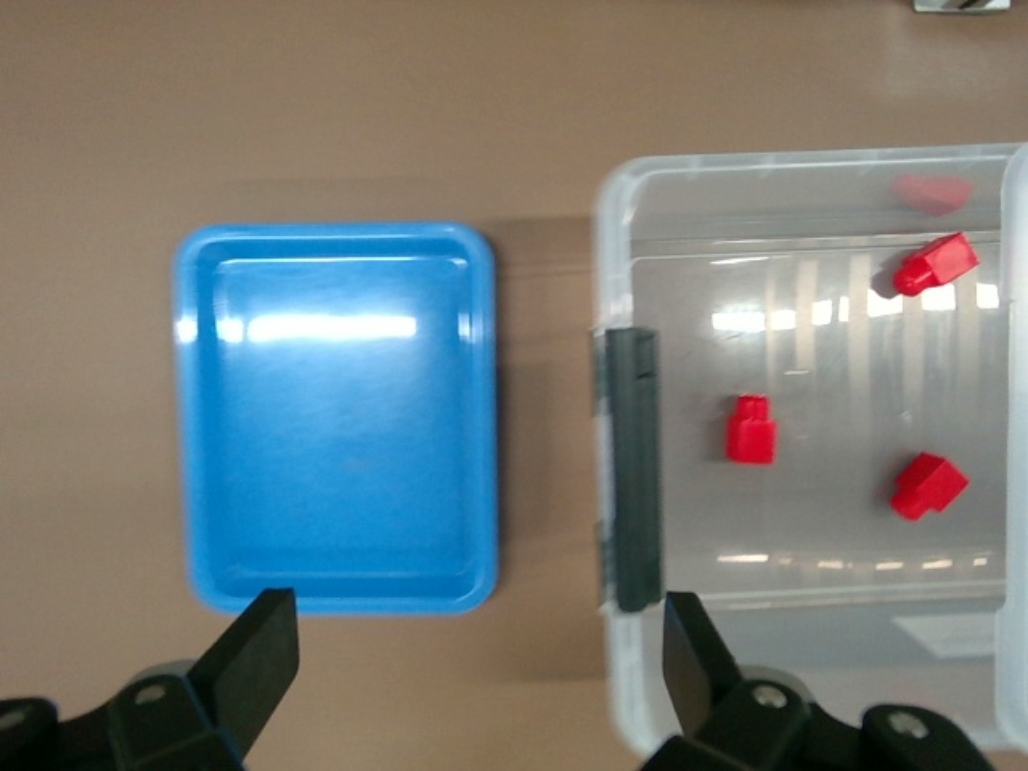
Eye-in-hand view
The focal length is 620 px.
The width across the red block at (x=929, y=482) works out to 0.06m.
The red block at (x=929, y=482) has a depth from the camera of 0.52m.
